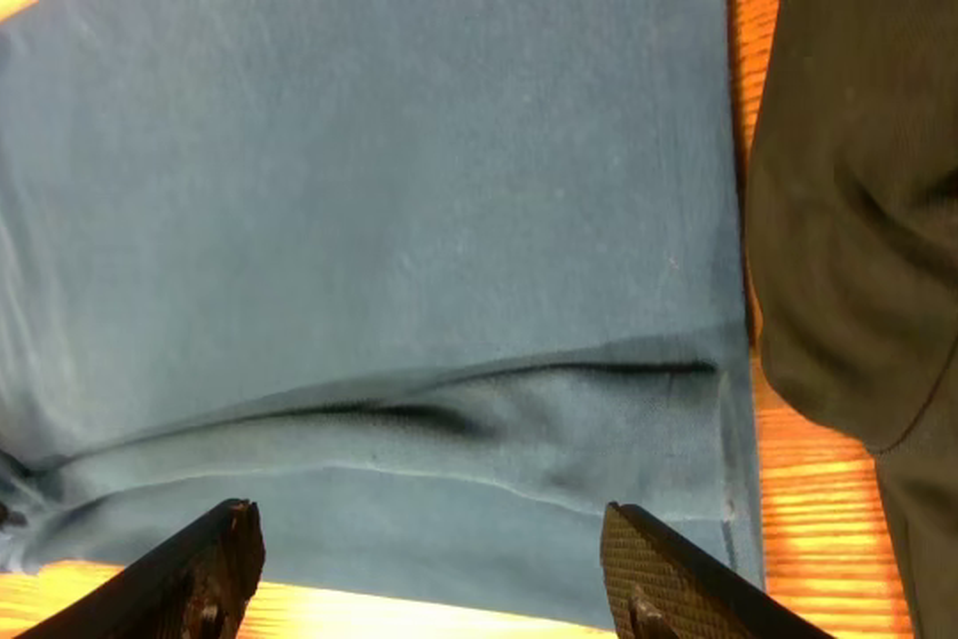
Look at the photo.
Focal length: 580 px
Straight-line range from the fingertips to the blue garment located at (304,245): 7.9 in.
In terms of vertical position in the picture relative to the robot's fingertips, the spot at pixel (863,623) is further down.
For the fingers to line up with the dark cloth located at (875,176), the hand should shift 4.6 in right.
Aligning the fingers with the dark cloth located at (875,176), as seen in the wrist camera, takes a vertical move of 1.7 in up.
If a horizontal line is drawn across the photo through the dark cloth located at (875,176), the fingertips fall below it.
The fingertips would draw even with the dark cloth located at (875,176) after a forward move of 3.2 in.
